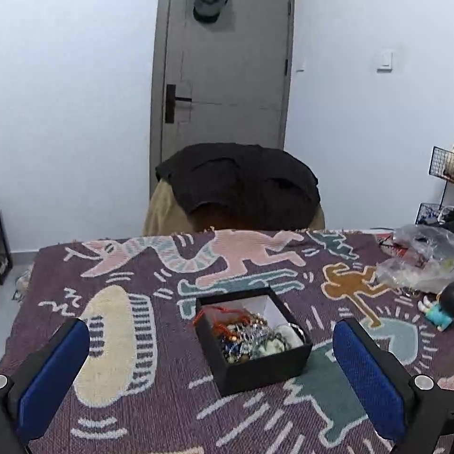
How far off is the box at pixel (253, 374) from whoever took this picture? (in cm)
28.0 centimetres
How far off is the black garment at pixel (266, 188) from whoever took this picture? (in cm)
82.0 centimetres
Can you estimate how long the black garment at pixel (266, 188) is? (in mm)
490 millimetres
